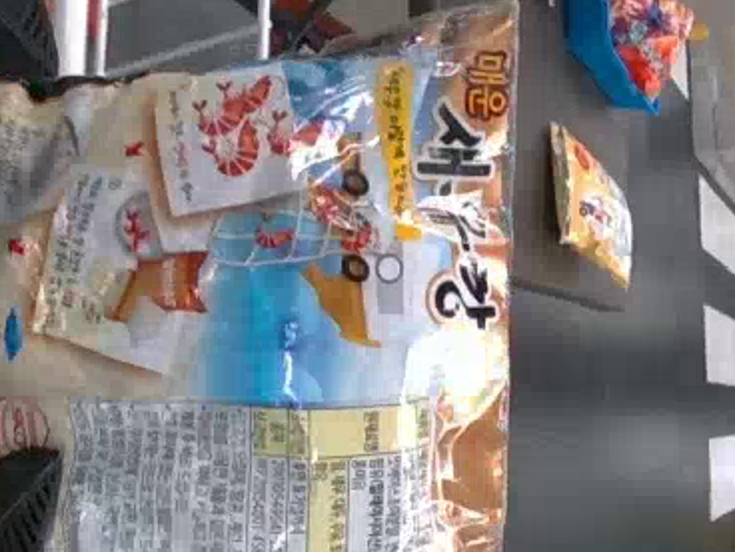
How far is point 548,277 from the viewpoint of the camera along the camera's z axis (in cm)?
114.3

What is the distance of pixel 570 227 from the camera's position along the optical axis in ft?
3.650

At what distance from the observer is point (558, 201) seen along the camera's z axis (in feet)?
3.706

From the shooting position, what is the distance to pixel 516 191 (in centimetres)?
110.5

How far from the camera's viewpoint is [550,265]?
1.149 metres
